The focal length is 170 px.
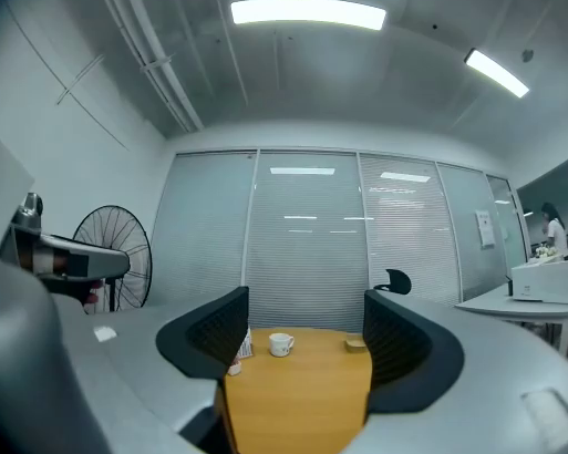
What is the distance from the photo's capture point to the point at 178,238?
1523 millimetres

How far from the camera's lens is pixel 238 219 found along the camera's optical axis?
1505 mm

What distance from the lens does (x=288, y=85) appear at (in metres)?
1.749

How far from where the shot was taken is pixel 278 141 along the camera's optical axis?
5.397 ft

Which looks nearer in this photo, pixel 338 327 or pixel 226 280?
pixel 338 327

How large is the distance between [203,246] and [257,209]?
596 millimetres

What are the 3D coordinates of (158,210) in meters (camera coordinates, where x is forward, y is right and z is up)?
(1.611, -1.338, 0.144)

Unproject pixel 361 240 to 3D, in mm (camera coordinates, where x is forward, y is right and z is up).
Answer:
(1356, 670, -130)

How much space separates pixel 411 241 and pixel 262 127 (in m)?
1.966

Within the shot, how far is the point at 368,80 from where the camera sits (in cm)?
148.2

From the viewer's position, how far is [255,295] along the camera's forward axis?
1.358 meters

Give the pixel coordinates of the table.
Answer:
(290,412)

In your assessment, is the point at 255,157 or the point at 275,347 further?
the point at 255,157

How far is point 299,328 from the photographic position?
106.3 cm

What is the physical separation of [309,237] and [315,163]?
29.21 inches

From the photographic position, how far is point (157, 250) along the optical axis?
1.518 meters

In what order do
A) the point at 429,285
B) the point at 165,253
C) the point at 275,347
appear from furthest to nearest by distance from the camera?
the point at 165,253 > the point at 429,285 > the point at 275,347

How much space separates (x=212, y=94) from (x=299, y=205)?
6.313 ft
